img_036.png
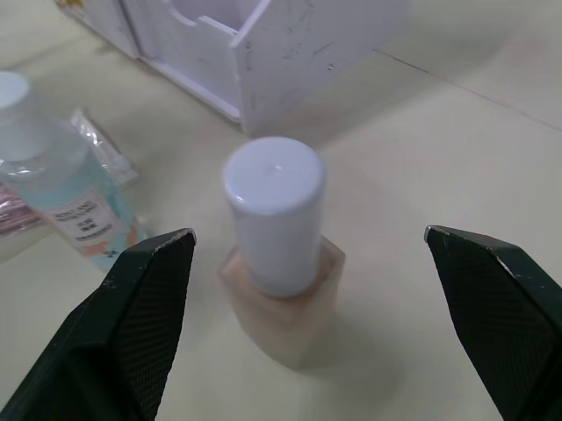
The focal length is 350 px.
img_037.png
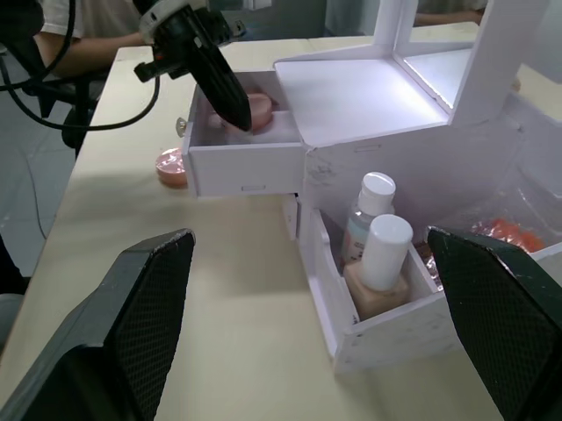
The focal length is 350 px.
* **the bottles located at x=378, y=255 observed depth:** 8 in
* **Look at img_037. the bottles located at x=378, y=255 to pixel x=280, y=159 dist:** 4 in
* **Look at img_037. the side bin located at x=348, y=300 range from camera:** 8 in
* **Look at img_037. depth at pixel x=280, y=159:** 10 in
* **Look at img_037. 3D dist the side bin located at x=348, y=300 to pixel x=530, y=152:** 8 in
